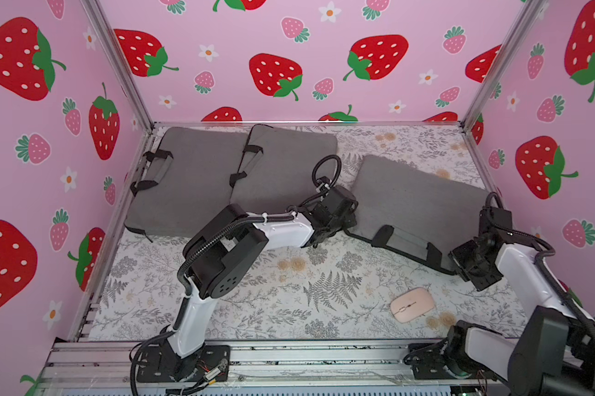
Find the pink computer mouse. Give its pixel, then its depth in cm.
(407, 306), 81.3 cm
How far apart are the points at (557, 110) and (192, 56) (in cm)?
103.2
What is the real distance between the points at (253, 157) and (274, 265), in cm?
34.6
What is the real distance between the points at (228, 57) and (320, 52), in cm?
29.5
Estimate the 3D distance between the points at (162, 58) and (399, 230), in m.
0.880
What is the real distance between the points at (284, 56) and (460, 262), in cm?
75.4
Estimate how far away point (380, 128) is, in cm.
123.4
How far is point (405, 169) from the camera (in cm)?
108.4
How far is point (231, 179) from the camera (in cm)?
101.6
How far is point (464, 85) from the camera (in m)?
1.148
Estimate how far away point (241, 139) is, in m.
1.172
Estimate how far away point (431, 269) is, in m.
0.884
